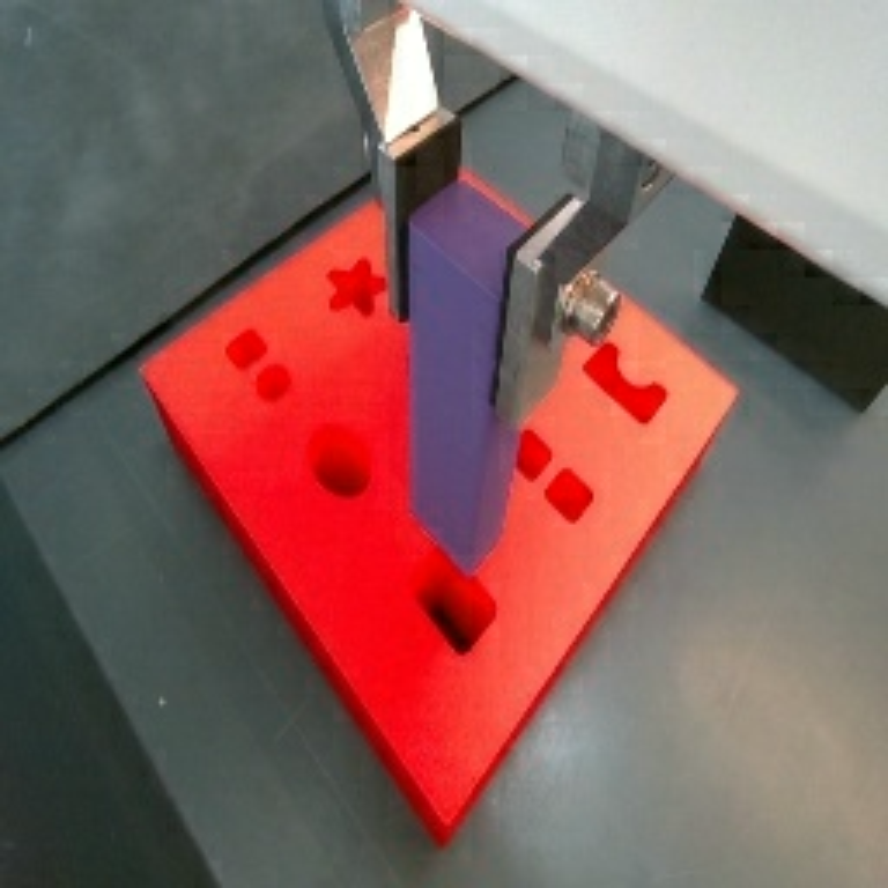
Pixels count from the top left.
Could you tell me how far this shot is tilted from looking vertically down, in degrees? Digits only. 37
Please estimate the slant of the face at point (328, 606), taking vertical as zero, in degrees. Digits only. 90
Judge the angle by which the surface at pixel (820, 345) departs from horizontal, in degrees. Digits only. 90
